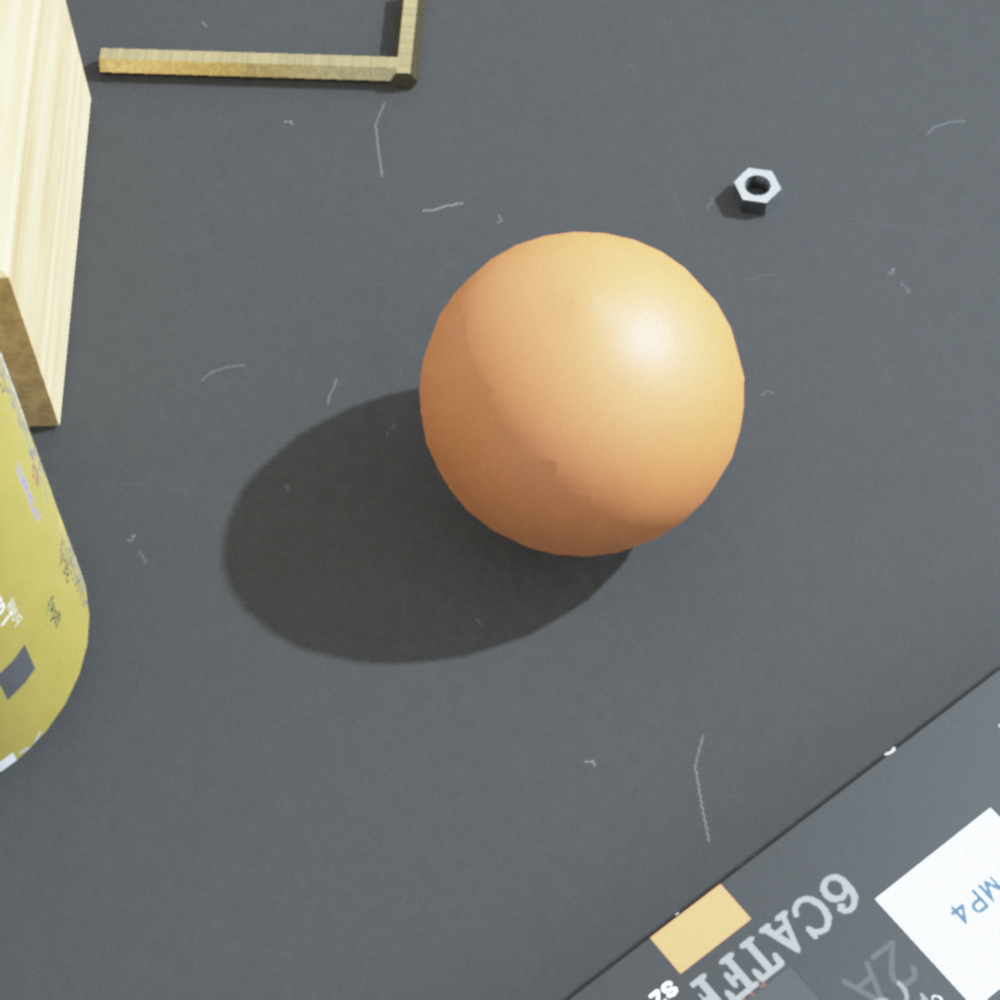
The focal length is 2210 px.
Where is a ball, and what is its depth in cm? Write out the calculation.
Pixel: (581, 394)
Edge pixels: (472, 276), (690, 513)
Apparent span = √((690 - 472)² + (513 - 276)²) = 322 px
Physical span ≈ 6.5 cm
Distance = focal length · physical span / apparent span = 2210 · 6.5 / 322 = 44.6 cm
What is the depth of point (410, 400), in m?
0.496
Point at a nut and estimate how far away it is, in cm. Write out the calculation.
Pixel: (756, 182)
Edge pixels: (733, 188), (779, 195)
Apparent span = √((779 - 733)² + (195 - 188)²) = 47 px
Physical span ≈ 1.1 cm
Distance = focal length · physical span / apparent span = 2210 · 1.1 / 47 = 51.7 cm
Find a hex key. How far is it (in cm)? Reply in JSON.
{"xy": [283, 64], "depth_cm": 54.1}
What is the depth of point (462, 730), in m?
0.454
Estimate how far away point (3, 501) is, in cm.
39.3
